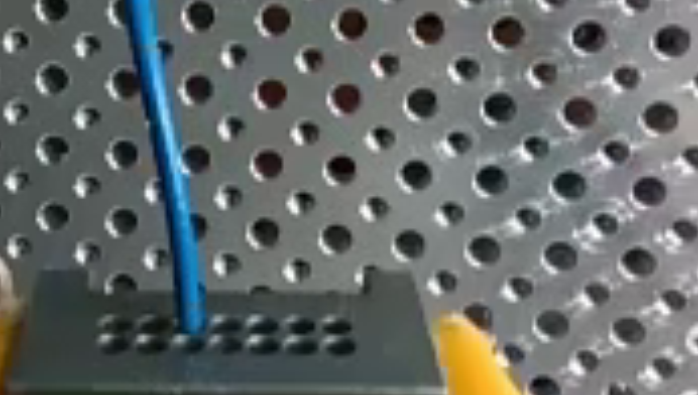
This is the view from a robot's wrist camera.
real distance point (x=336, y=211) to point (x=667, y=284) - 90mm
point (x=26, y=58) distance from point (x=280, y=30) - 70mm
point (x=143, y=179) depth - 333mm
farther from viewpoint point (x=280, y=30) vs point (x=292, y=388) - point (x=280, y=30)
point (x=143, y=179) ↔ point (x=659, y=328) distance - 147mm
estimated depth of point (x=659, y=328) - 344mm
